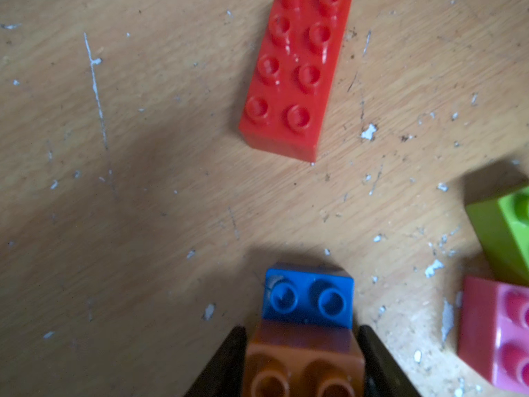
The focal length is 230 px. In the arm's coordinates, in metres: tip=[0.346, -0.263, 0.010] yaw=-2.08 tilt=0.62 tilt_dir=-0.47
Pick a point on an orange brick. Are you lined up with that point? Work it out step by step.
Orange brick: at (303, 373)
Spot straight below the gripper: (296, 336)
Error right in the image ≈ 0.003 m
Error up in the image ≈ 0.001 m
Image right, in the arm's axes = (cos(yaw), sin(yaw)) = (cos(-2.08), sin(-2.08)) = (-0.487, -0.873)
Image up, in the arm's axes = (-sin(yaw), cos(yaw)) = (0.873, -0.487)
Move = error right · image right + error up · image up = 0.003 · (-0.487, -0.873) + 0.001 · (0.873, -0.487) = (-0.001, -0.003) m
New position = tip + move = (0.346, -0.263) + (-0.001, -0.003) = (0.345, -0.266) m
Distance to move = √((-0.001)² + (-0.003)²) = 0.003 m
Lined up (within 0.02 m)? 0.003 < 0.02, so yes
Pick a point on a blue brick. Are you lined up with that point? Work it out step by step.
Blue brick: at (308, 301)
Spot straight below the gripper: (296, 336)
Error right in the image ≈ 0.005 m
Error up in the image ≈ 0.016 m
Image right, in the arm's axes = (cos(yaw), sin(yaw)) = (cos(-2.08), sin(-2.08)) = (-0.487, -0.873)
Image up, in the arm's axes = (-sin(yaw), cos(yaw)) = (0.873, -0.487)
Move = error right · image right + error up · image up = 0.005 · (-0.487, -0.873) + 0.016 · (0.873, -0.487) = (0.012, -0.012) m
New position = tip + move = (0.346, -0.263) + (0.012, -0.012) = (0.358, -0.275) m
Distance to move = √(0.012² + (-0.012)²) = 0.017 m
Lined up (within 0.02 m)? 0.017 < 0.02, so yes
